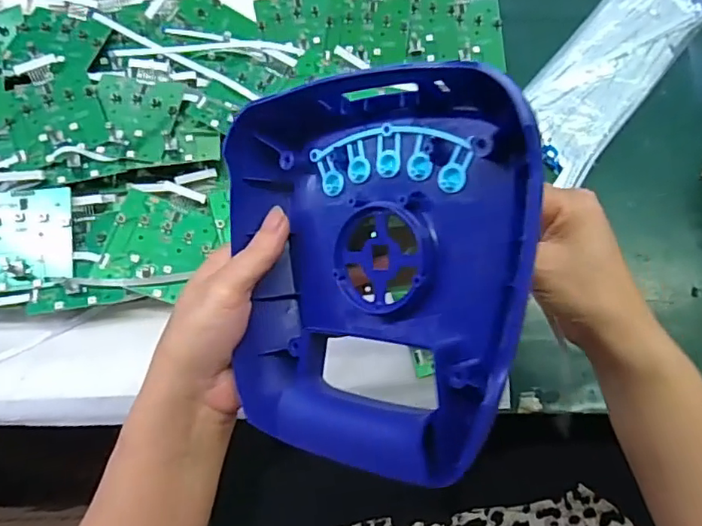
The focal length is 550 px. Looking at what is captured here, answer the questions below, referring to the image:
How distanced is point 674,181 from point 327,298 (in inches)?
13.39

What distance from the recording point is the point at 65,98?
0.477 metres

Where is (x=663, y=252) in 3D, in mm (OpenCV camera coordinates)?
(259, -9, 449)

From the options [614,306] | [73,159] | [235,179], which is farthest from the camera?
[73,159]

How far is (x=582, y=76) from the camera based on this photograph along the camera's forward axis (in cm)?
48.1

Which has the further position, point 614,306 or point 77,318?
point 77,318

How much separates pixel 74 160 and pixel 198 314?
0.253 metres

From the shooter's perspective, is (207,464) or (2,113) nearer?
(207,464)

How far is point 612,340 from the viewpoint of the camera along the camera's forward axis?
28.1 cm

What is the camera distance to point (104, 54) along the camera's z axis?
1.653ft

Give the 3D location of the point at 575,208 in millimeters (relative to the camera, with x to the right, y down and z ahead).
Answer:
(119, -29, 289)

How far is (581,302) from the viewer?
27.9 centimetres

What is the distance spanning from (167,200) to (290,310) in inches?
7.84

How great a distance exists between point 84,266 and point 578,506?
0.452 meters

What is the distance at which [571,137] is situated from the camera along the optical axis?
1.548 ft

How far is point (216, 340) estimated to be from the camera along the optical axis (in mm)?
285

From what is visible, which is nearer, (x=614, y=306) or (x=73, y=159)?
(x=614, y=306)

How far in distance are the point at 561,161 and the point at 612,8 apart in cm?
16.0

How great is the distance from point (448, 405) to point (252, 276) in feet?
0.393

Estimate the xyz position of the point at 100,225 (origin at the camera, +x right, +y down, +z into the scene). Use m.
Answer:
(-0.203, -0.031, 0.460)

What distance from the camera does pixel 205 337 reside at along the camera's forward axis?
0.281m

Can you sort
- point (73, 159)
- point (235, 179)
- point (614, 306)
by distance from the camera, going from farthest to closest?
point (73, 159) → point (235, 179) → point (614, 306)

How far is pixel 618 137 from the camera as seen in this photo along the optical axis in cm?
47.2
